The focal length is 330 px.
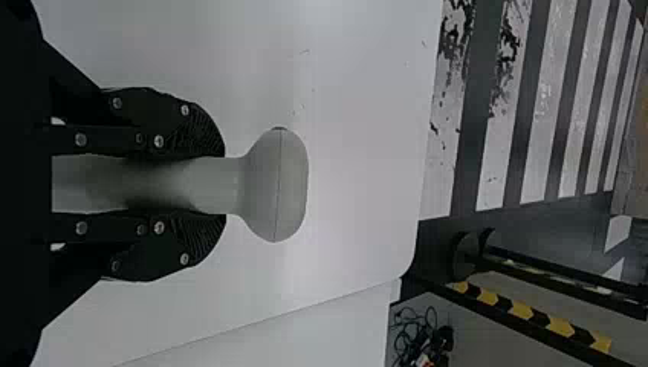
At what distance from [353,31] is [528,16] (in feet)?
8.276

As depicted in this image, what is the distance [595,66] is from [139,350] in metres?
4.472

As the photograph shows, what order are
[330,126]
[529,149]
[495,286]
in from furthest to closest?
[529,149], [495,286], [330,126]

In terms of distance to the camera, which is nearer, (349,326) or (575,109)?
(349,326)

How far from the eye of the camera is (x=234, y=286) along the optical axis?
309 millimetres

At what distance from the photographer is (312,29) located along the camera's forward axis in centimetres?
32.2

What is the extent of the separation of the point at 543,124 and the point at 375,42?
2.927m

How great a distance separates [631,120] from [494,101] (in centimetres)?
440.2

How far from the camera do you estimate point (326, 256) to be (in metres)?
0.377

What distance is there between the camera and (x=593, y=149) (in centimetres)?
383.4

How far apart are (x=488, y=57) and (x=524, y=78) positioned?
587 millimetres

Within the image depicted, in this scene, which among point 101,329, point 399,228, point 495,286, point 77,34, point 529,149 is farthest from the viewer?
point 529,149

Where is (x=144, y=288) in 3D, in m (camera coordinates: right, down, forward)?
(-0.145, 0.083, 0.259)

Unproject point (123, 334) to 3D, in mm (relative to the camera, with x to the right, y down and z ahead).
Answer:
(-159, 117, 254)

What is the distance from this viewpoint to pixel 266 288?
1.089 feet

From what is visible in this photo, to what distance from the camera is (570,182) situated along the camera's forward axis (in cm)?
345.1

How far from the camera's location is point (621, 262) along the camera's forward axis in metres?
6.159

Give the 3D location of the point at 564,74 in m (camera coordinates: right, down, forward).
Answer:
(2.059, -0.945, 2.877)

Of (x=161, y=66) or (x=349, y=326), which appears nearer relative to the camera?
(x=161, y=66)

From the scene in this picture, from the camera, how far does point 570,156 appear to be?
130.89 inches

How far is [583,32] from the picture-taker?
3.002 m

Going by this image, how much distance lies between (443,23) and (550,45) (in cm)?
150.1

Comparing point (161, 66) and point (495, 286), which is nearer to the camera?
point (161, 66)
